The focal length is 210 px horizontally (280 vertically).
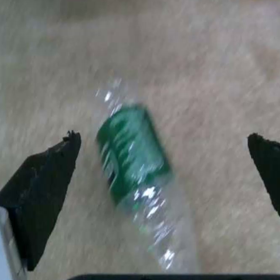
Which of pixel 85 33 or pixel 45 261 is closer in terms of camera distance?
pixel 45 261

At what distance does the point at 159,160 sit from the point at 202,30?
235mm

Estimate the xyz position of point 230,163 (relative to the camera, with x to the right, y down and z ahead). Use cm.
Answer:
(10.7, 2.1, 23.9)

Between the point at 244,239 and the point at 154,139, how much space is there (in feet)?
0.416

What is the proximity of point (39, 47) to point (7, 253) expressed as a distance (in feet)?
0.790

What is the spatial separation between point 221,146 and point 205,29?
0.541 ft

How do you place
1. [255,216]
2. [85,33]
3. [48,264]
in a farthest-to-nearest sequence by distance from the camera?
[85,33] → [255,216] → [48,264]

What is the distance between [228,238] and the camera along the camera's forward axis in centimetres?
20.4

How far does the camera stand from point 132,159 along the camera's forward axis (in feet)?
0.526

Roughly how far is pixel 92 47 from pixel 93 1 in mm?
75

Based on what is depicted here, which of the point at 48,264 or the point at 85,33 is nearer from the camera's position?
the point at 48,264

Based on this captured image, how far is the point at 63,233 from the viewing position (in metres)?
0.182

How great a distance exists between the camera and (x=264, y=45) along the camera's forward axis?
34.3cm

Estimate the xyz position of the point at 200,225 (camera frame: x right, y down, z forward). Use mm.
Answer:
(61, 65, 205)

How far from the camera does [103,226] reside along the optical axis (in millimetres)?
190

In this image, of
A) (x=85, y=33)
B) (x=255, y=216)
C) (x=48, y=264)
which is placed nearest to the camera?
(x=48, y=264)

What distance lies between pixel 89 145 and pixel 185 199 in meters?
0.109

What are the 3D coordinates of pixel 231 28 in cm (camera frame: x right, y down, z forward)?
(15.8, -14.3, 34.5)

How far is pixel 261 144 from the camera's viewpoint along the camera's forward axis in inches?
4.24

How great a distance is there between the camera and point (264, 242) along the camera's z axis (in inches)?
8.22

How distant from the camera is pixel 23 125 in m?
0.215

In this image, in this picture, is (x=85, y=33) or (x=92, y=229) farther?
(x=85, y=33)

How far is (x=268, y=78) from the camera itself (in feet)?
1.024
